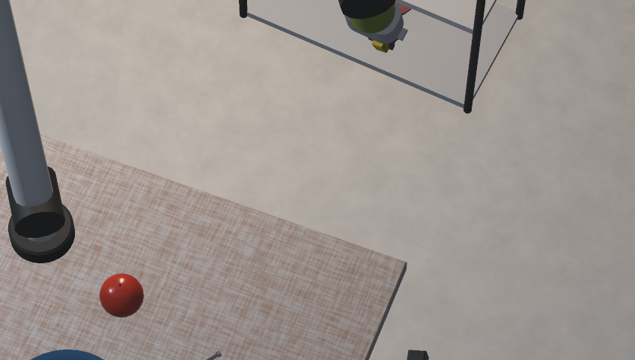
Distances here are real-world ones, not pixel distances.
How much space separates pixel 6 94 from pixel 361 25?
0.507 m

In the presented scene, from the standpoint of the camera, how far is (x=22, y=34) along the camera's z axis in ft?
15.403

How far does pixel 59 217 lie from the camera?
10.960ft

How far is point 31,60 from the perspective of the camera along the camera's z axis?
183.52 inches

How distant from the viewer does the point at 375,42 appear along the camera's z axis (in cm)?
320.8

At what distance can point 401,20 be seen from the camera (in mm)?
3087

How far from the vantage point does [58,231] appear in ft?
11.251

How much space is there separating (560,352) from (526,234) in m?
0.273

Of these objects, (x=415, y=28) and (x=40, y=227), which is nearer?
(x=40, y=227)

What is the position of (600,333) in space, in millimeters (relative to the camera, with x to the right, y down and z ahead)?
(569, 307, 4347)

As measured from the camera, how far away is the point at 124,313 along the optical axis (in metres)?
3.357

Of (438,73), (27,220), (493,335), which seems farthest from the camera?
(438,73)

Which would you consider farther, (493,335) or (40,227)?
(493,335)

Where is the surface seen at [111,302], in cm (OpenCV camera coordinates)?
(-31.8, 18.9, 334.8)

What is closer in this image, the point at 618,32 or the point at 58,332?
the point at 58,332

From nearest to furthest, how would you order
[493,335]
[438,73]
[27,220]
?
[27,220], [493,335], [438,73]

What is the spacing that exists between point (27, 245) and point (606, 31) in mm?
1738

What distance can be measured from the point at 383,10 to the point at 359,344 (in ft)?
2.123

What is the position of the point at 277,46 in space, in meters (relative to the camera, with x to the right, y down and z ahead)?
(-0.087, -0.289, 4.683)

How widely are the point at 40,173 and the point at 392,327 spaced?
4.174 feet

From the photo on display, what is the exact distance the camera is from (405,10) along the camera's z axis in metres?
4.639

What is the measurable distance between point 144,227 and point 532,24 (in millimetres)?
1506

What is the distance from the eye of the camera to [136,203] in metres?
3.495
